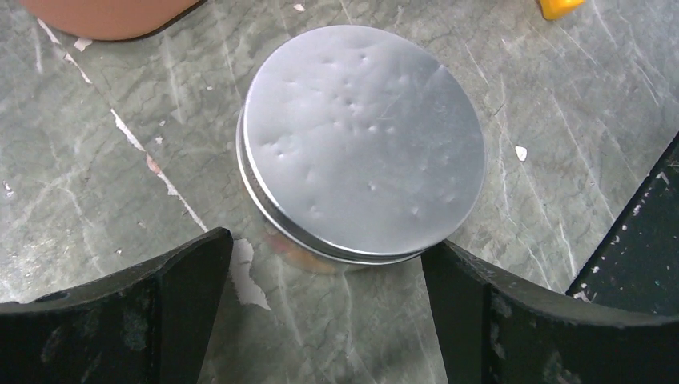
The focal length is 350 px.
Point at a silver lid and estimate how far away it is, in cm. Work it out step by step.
Pixel: (361, 156)
Edges: (247, 98), (478, 194)
Size in the image = √((478 - 247)² + (194 - 98)²) = 250 px
True size ≈ 7.8 cm
Distance = focal length × true size / size in the image = 350 × 7.8 / 250 = 10.9 cm
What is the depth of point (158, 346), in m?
0.09
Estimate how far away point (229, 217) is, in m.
0.16
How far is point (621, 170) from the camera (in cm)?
23.1
